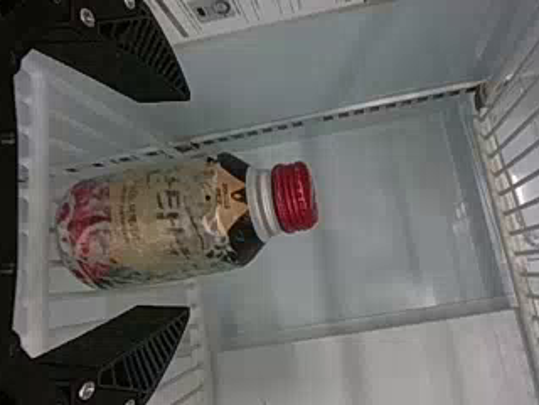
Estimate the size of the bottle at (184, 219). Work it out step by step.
True size ≈ 13.0 cm
Opposite edges: (57, 241), (313, 197)
Size in the image = √((313 − 57)² + (241 − 197)²) = 260 px
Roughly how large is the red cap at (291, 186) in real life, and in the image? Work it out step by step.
True size ≈ 3.4 cm
Opposite edges: (288, 164), (299, 229)
Size in the image = √((299 − 288)² + (229 − 164)²) = 66 px
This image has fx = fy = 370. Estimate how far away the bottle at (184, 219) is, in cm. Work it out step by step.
Distance = focal length × true size / size in the image = 370 × 13.0 / 260 = 18.5 cm
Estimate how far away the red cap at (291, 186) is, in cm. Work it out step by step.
Distance = focal length × true size / size in the image = 370 × 3.4 / 66 = 19.1 cm
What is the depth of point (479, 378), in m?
0.294
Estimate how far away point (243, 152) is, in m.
0.372
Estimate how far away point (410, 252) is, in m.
0.335
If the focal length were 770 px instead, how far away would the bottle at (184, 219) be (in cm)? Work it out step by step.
Distance = focal length × true size / size in the image = 770 × 13.0 / 260 = 38.5 cm
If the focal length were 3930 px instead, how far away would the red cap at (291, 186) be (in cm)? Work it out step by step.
Distance = focal length × true size / size in the image = 3930 × 3.4 / 66 = 202.5 cm
